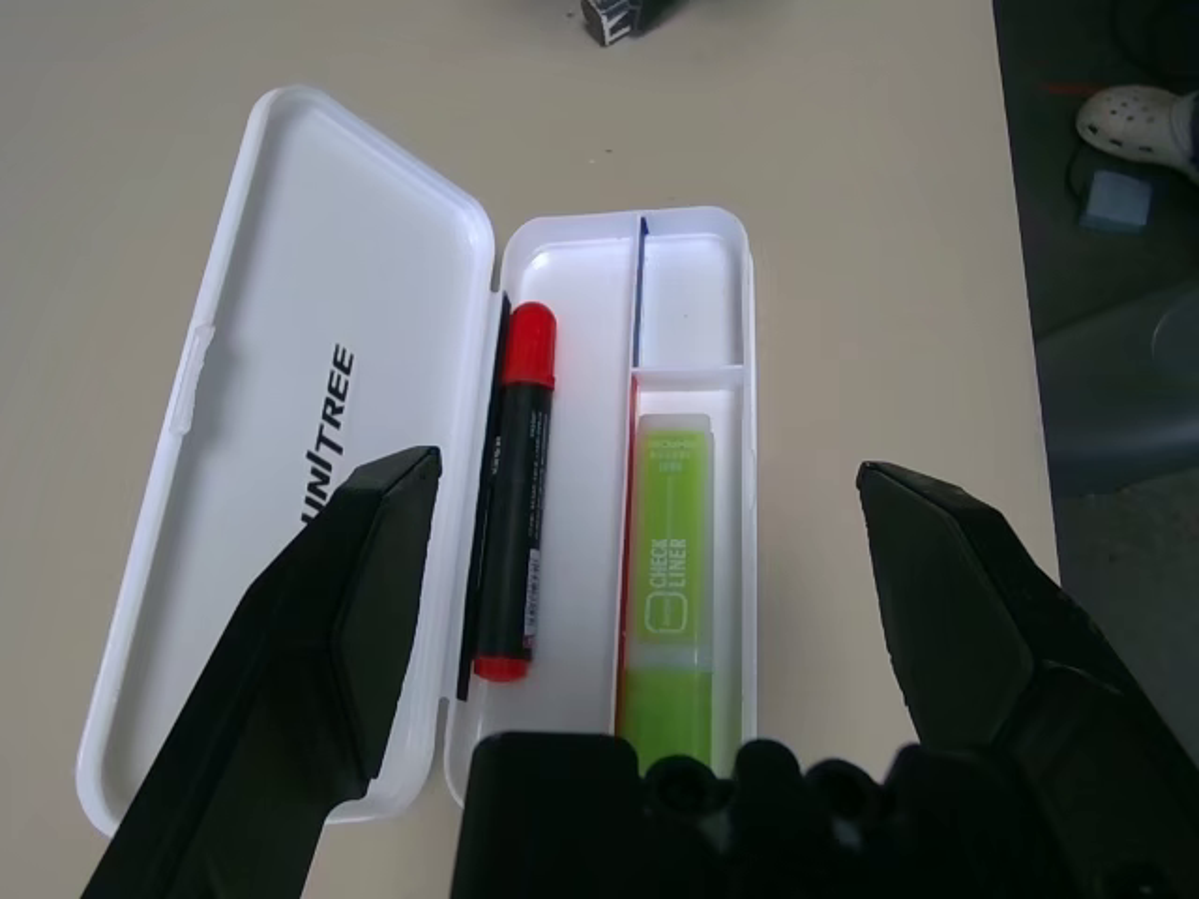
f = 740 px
the marker maximum length:
125 millimetres
the marker width:
16 millimetres
the marker/the lid farther from lens:
the marker
distance from the marker to the highlighter:
55 millimetres
